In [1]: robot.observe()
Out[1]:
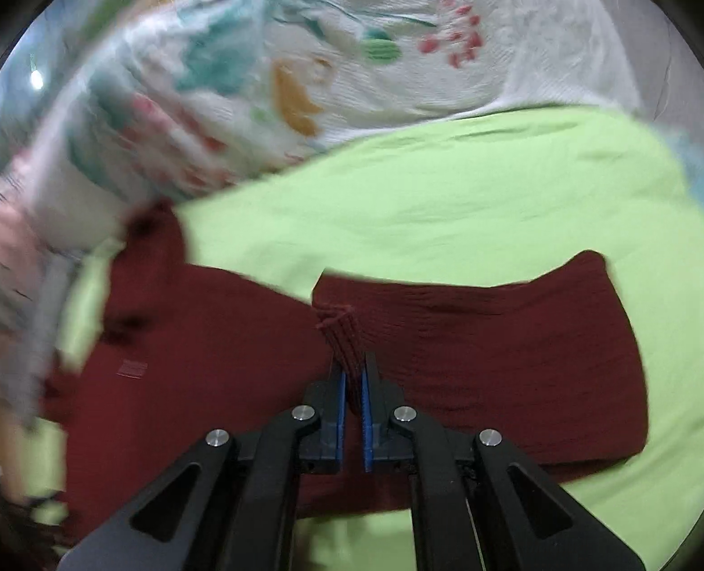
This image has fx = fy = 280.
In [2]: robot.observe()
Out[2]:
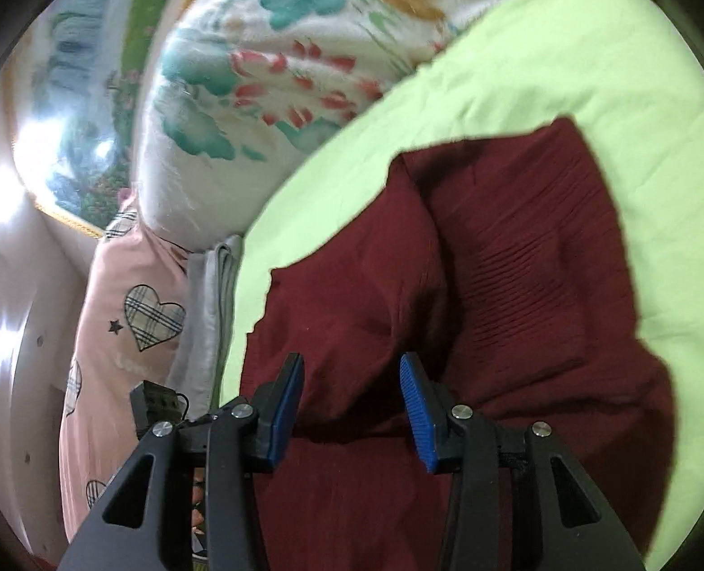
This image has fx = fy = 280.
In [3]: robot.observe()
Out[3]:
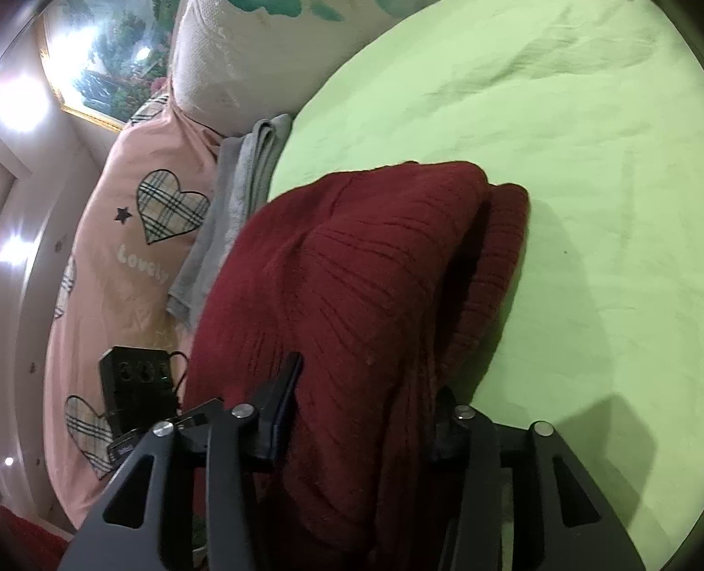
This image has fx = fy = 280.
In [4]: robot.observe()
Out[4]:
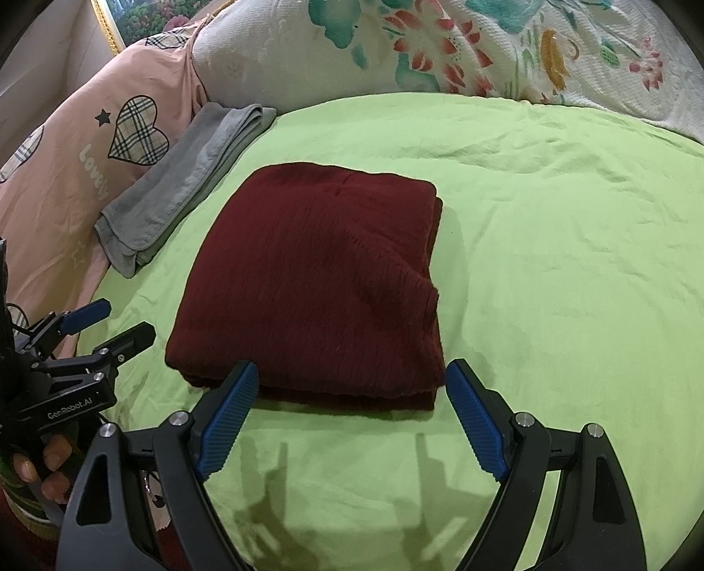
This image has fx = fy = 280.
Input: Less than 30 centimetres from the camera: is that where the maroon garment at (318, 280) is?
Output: Yes
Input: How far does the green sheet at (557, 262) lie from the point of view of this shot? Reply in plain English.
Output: It's 20.1 centimetres away.
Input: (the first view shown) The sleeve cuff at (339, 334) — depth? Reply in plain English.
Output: 12.8 centimetres.
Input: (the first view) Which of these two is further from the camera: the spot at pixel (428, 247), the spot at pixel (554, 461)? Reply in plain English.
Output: I think the spot at pixel (428, 247).
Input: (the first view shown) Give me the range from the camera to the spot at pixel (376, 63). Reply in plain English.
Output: About 29.0 centimetres from the camera.
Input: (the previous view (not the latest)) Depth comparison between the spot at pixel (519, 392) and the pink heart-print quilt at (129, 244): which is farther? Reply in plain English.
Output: The farther one is the pink heart-print quilt at (129, 244).
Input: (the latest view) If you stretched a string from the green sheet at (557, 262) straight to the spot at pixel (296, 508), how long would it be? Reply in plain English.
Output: Close to 29.4 centimetres.
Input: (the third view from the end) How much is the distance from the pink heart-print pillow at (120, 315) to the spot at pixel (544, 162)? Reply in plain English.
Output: Best guess: 88.0 centimetres.
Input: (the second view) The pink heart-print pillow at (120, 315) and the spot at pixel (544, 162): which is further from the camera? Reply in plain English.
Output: I think the pink heart-print pillow at (120, 315).
